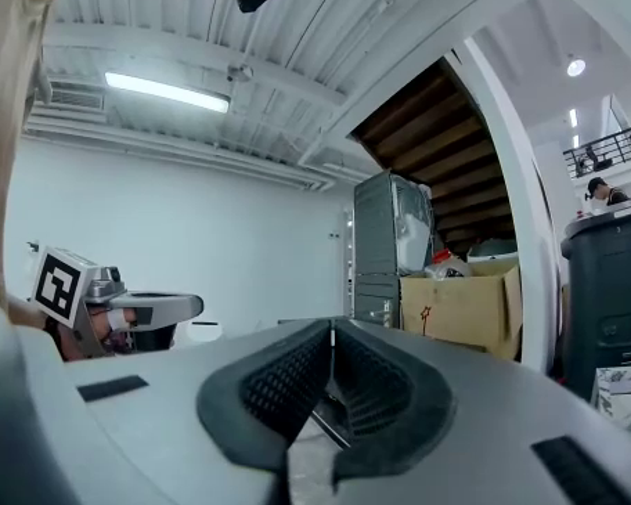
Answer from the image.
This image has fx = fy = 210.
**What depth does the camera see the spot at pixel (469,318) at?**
About 72.7 centimetres.

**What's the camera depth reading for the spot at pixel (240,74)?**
About 121.6 centimetres.

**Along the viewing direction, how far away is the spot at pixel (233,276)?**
About 301.6 centimetres.

